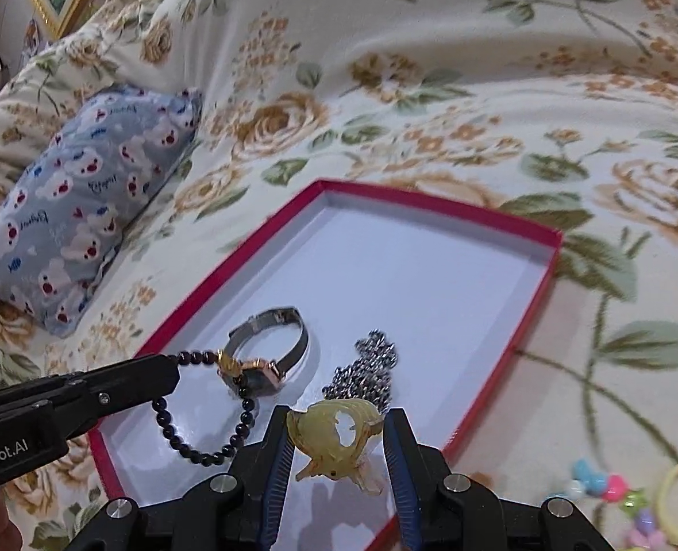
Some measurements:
Can you see whether the surface at (220, 43) or the surface at (457, 224) is farther from the camera?
Answer: surface at (220, 43)
Next: the blue bear-print pillow at (81, 200) or the surface at (425, 407), which is closer to the camera?
Answer: surface at (425, 407)
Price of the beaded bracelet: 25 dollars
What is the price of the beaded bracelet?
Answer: 25 dollars
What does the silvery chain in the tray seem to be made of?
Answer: Silver-coloured metal
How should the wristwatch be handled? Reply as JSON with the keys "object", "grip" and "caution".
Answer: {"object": "wristwatch", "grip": "hold it gently by the band", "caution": "avoid pressing on or scratching the watch face"}
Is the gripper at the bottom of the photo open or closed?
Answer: The gripper is partly open, with its jaws on either side of a yellowish hair claw.
